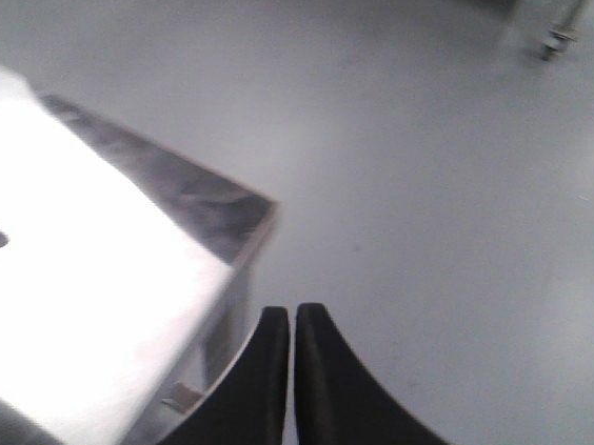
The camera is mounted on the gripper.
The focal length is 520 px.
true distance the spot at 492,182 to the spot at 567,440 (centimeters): 63.1
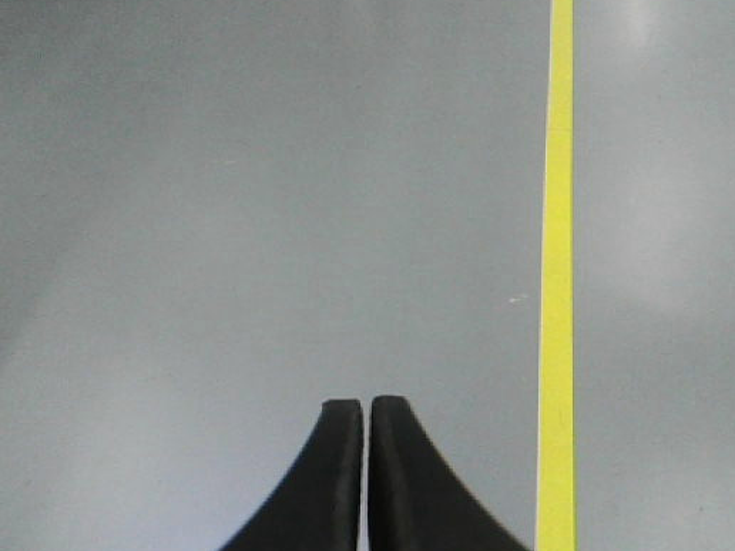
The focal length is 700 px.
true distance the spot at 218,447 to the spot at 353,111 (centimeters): 89.0
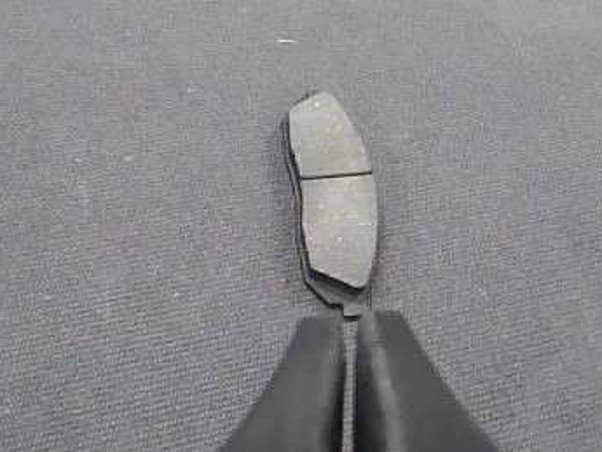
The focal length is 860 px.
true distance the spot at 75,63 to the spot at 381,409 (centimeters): 34.0
